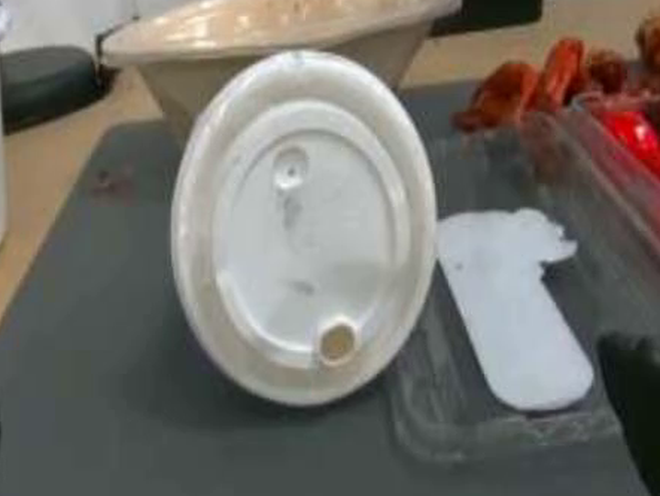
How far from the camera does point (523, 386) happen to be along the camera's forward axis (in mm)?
252

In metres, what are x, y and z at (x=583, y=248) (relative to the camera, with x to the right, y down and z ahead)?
(0.104, 0.001, 0.319)

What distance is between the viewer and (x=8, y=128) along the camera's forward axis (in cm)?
56.8

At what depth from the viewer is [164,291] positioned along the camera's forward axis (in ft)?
1.104

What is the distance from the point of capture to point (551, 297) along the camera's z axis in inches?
11.64

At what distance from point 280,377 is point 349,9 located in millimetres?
295

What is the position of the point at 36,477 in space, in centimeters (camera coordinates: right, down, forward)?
(-10.1, 5.9, 23.6)

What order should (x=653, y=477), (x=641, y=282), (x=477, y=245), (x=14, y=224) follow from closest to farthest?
(x=653, y=477) < (x=641, y=282) < (x=477, y=245) < (x=14, y=224)

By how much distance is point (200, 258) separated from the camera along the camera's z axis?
0.234m

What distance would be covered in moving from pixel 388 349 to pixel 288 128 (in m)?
0.066

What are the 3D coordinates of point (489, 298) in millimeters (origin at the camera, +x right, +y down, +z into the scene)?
(62, 16, 299)

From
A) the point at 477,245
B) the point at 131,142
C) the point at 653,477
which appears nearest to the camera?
the point at 653,477

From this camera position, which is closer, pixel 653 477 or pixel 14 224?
pixel 653 477

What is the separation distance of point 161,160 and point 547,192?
0.248 meters

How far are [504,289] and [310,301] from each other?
9.7cm

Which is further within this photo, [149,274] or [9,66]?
[9,66]

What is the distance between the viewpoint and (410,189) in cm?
24.8

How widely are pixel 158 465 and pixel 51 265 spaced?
0.167 meters

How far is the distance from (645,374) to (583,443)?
0.387ft

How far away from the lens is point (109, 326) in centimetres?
31.2

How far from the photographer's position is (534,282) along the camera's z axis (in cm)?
30.5

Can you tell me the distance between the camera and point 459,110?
1.592 ft

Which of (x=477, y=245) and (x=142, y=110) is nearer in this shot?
(x=477, y=245)
